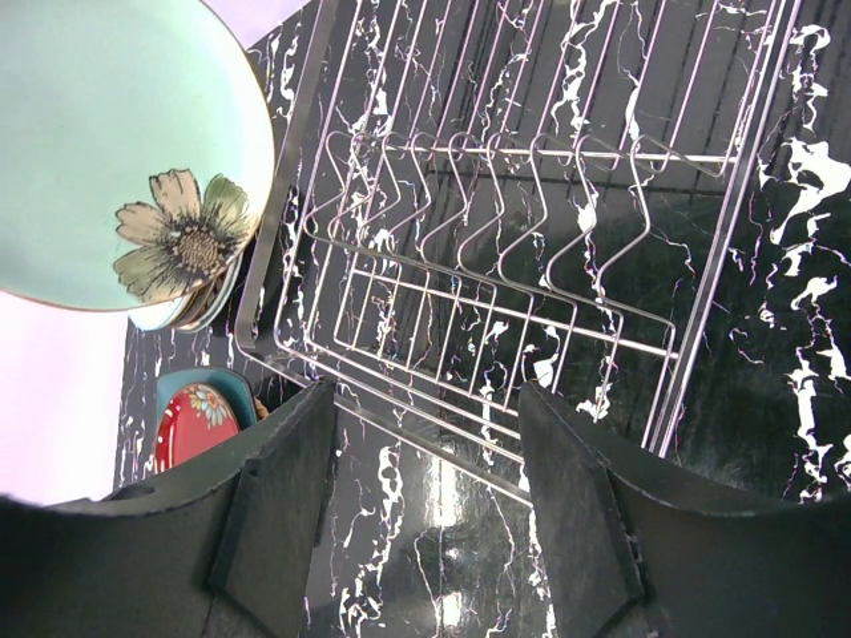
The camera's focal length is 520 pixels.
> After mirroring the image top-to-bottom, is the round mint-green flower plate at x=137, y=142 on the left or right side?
left
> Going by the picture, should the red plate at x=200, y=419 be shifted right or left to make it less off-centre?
right
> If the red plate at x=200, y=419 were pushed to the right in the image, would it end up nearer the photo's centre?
yes
